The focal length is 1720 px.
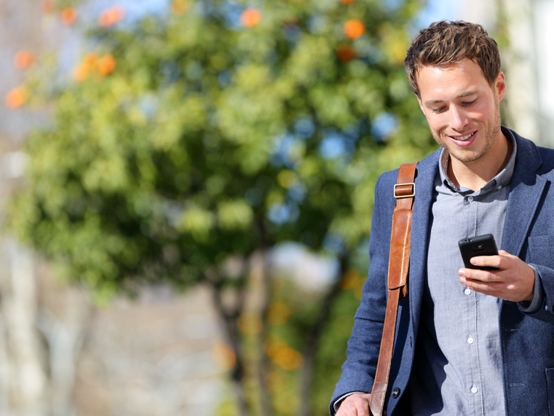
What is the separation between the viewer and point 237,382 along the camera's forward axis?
57.3 ft

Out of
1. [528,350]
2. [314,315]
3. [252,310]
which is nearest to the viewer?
[528,350]

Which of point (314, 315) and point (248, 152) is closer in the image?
point (248, 152)

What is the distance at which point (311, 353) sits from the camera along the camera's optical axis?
17.7 metres

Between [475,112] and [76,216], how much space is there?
12.4 metres

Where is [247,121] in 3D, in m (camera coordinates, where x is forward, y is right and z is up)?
(14.03, -0.24, 0.71)

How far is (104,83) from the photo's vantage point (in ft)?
50.0

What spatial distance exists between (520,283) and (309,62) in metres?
10.5

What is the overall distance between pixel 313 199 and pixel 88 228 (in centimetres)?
223

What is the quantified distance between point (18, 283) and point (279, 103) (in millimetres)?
25479

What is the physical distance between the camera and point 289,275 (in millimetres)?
37871

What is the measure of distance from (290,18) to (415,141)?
5.56 ft

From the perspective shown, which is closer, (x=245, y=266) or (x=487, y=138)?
(x=487, y=138)

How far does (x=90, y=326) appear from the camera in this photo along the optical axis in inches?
1682

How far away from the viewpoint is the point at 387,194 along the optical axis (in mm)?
4731

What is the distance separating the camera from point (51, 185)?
615 inches

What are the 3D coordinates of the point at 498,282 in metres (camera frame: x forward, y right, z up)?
(3.59, 0.46, -0.16)

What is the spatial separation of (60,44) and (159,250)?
16.6 meters

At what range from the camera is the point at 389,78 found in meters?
14.4

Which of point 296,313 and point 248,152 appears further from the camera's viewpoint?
point 296,313

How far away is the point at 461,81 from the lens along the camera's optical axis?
4.07 metres

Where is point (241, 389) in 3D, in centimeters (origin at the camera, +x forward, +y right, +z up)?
(1753, -36, -185)

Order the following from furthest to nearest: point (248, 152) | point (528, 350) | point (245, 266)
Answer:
point (245, 266)
point (248, 152)
point (528, 350)
